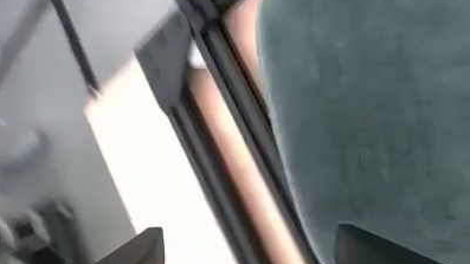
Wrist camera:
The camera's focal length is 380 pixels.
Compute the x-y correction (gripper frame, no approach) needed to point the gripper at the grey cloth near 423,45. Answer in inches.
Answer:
The alignment correction needed for the grey cloth near 423,45 in the gripper frame is 2.6 in to the right and 2.0 in up.
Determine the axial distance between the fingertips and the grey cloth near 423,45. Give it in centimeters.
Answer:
The forward offset of the grey cloth near 423,45 from the gripper's fingertips along the gripper's axis is 4.8 cm.
